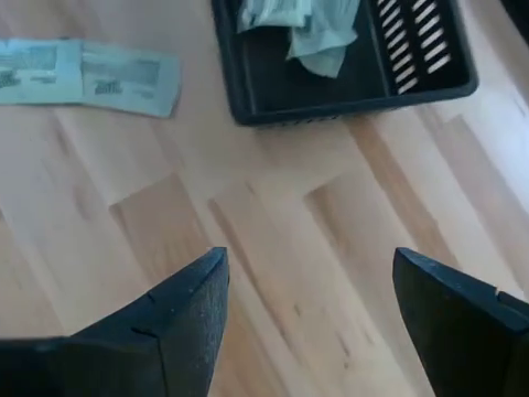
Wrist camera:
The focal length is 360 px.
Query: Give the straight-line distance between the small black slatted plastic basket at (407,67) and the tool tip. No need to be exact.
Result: Roughly 14 centimetres.
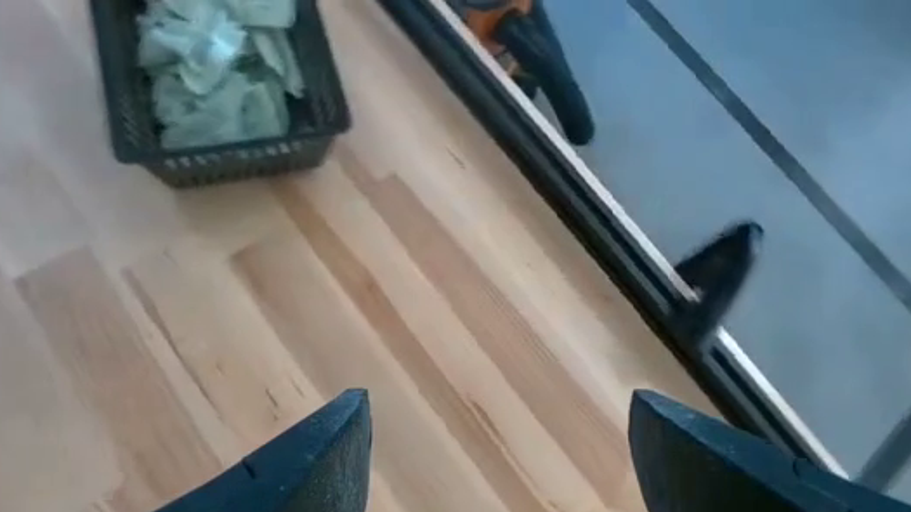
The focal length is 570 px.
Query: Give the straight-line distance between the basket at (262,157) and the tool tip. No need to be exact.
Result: Roughly 24 centimetres.
